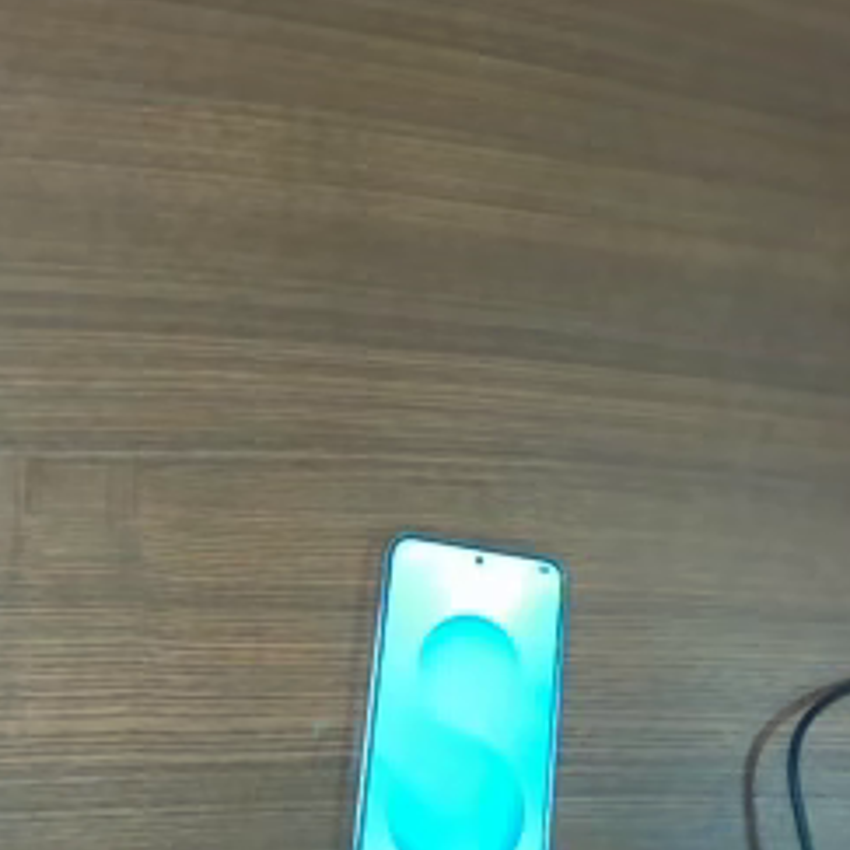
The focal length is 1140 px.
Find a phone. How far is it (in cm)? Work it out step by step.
Pixel: (463, 697)
Edge pixels: (364, 743), (553, 758)
Apparent span = sqrt((553 - 364)**2 + (758 - 743)**2) = 190 px
True span ~ 7.0 cm
Distance = focal length * true span / apparent span = 1140 * 7.0 / 190 = 42.0 cm
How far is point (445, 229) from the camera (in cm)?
45.6
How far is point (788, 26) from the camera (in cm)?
53.3
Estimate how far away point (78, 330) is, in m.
0.404
